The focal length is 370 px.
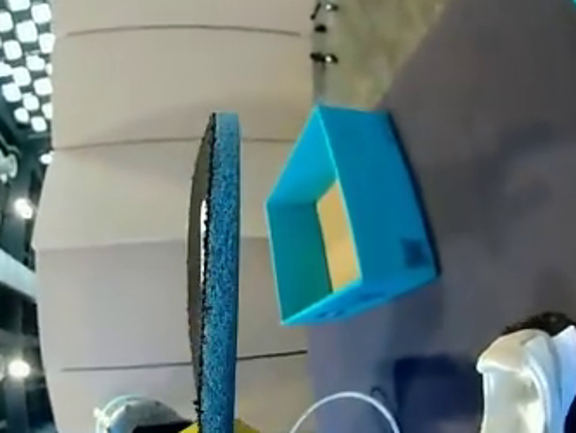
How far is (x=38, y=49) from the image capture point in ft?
13.385

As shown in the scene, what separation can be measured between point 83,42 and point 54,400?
224.8 cm

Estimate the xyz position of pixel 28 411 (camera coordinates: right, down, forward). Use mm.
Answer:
(-4513, 3294, 4512)

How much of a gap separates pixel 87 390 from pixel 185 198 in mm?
1234

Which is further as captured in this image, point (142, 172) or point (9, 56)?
point (9, 56)

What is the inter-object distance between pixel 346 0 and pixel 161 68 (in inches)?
51.11

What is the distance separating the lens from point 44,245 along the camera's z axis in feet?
5.291

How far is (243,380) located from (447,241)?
1.679 meters

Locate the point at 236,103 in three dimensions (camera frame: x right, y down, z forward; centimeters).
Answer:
(-32.3, -77.7, 238.3)

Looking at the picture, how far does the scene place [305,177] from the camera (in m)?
0.794

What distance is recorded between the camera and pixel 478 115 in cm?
43.4

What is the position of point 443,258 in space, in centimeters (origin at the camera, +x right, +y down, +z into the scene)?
(23.4, 5.3, 50.9)

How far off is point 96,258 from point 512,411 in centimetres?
189.2

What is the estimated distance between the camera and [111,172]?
6.613 ft

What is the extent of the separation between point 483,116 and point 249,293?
5.550 feet

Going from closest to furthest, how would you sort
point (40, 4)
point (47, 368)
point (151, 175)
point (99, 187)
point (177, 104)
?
point (47, 368) < point (99, 187) < point (151, 175) < point (177, 104) < point (40, 4)

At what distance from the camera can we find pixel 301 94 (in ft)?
8.343

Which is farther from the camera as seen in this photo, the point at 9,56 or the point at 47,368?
the point at 9,56

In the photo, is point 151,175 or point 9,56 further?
point 9,56

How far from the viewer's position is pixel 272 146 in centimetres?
246.8

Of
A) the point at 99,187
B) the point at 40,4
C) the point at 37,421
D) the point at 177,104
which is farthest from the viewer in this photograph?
the point at 37,421

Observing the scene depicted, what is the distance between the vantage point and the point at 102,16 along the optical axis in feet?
6.241

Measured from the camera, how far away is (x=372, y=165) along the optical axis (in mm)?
563
